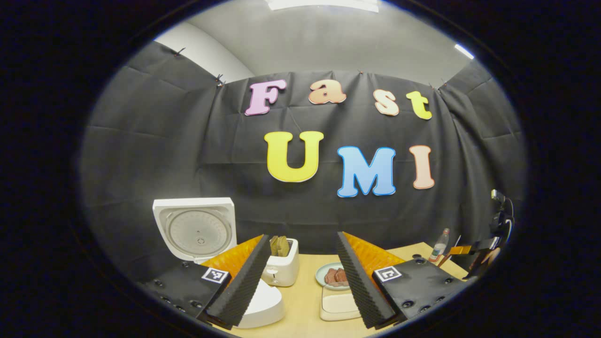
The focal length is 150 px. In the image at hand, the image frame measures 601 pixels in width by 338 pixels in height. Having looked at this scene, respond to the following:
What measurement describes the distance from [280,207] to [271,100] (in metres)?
0.840

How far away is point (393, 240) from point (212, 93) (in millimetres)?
1919

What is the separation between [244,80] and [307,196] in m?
1.205

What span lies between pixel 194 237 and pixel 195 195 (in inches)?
25.80

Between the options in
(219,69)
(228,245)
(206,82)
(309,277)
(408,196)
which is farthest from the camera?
(219,69)

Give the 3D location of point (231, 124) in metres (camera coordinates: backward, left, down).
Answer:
(-0.972, 0.519, -0.393)

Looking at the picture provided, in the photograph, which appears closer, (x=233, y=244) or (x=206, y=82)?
(x=233, y=244)

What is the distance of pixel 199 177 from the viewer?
0.914m

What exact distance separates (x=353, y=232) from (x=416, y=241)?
0.506 m

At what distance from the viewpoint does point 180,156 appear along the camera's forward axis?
748mm

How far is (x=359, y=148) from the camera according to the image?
83.2 cm

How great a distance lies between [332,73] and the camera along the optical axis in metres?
0.882

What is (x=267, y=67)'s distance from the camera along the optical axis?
90.96 inches

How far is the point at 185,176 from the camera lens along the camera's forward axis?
0.786m

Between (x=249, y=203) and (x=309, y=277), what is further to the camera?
(x=249, y=203)

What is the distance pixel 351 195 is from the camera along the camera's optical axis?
816 millimetres

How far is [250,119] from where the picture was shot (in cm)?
96.1

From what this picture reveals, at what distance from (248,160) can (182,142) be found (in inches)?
20.30

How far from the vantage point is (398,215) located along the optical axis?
739mm

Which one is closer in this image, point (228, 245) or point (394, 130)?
point (228, 245)

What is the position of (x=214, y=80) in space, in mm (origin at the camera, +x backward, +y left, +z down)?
(-984, 815, -968)

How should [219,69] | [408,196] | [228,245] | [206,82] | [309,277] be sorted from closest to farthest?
[228,245] < [309,277] < [408,196] < [206,82] < [219,69]

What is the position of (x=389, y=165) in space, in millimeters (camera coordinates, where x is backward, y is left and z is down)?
(-783, -527, -34)
